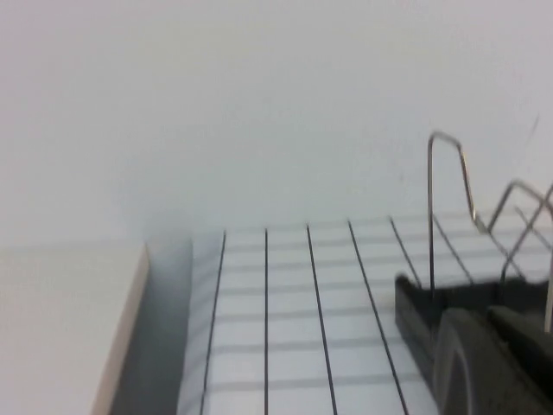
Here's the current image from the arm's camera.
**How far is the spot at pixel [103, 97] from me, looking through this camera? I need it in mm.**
541

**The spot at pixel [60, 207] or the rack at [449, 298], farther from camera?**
spot at pixel [60, 207]

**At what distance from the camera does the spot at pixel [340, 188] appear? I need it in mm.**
604

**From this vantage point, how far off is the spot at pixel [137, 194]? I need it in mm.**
594

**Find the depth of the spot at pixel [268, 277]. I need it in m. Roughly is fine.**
0.53

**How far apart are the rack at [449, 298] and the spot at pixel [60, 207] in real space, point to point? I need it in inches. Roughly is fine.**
17

